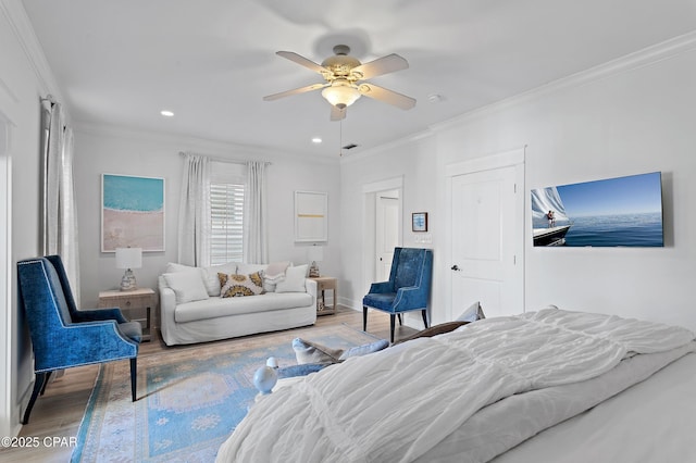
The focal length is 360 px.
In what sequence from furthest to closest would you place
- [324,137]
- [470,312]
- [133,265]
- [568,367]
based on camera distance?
[324,137], [133,265], [470,312], [568,367]

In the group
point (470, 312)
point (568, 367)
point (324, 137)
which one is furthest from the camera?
point (324, 137)

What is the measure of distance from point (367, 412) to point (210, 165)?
16.8 feet

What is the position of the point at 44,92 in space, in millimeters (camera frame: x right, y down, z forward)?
(-2554, -1165, 3023)

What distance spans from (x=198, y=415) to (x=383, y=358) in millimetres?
2030

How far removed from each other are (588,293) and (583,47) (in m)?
1.96

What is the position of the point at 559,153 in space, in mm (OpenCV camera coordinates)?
(1938, -713, 3297)

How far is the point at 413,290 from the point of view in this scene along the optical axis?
14.8 feet

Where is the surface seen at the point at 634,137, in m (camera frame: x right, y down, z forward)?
(2.24, -0.73, 2.81)

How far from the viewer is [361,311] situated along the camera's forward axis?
6031 millimetres

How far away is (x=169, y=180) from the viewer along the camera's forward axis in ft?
16.8

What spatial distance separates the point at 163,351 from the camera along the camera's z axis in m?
4.00

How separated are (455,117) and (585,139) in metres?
1.48

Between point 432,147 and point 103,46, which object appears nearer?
point 103,46

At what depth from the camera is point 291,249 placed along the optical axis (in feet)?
20.1

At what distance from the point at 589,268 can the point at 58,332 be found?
419 cm

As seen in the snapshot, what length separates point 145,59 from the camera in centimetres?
288

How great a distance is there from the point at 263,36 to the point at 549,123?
2644 mm

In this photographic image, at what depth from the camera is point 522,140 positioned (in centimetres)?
361

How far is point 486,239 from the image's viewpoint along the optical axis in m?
3.97

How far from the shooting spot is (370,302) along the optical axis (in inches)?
183

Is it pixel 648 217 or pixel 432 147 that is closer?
pixel 648 217

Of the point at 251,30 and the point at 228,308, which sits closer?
the point at 251,30
